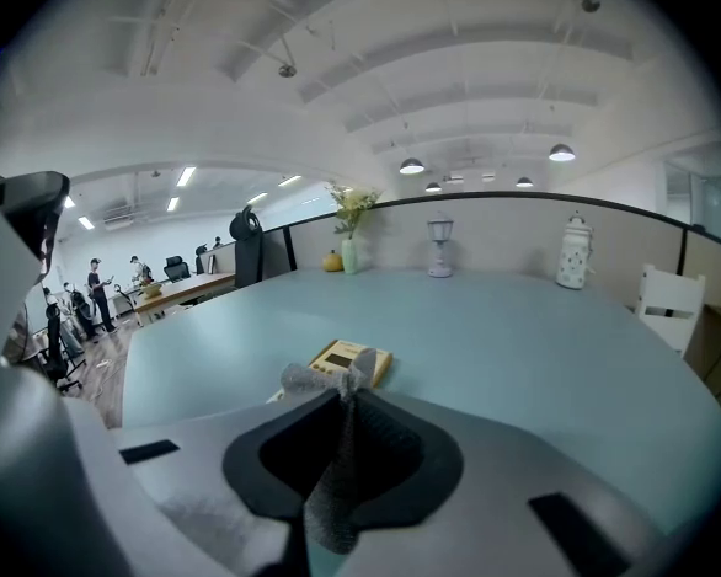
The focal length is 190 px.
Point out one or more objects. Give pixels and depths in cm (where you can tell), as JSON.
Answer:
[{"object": "calculator", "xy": [351, 358]}, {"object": "cloth", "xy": [337, 466]}, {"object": "yellow fruit", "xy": [332, 261], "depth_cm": 74.2}, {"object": "white jar", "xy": [573, 251]}]

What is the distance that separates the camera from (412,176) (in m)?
5.507

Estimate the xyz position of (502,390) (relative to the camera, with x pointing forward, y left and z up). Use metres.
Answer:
(0.137, -0.135, -0.094)

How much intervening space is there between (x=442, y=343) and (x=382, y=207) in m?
0.582

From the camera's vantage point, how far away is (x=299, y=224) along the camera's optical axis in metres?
0.895

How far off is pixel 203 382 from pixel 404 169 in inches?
166.51

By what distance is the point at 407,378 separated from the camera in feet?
0.577

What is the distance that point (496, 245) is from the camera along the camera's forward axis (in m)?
0.515

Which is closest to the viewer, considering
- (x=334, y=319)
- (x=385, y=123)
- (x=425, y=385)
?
(x=425, y=385)

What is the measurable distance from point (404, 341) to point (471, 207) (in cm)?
52.4

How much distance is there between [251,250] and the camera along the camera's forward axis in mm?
884

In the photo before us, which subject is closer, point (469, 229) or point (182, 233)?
point (469, 229)

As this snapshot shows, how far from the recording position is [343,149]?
3608 mm

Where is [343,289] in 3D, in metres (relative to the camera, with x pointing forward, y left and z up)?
(0.495, 0.045, -0.003)

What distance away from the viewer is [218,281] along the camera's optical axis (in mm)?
1057

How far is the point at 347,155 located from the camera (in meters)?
3.756

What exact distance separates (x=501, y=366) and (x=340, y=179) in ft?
14.374

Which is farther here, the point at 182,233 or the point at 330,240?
the point at 182,233
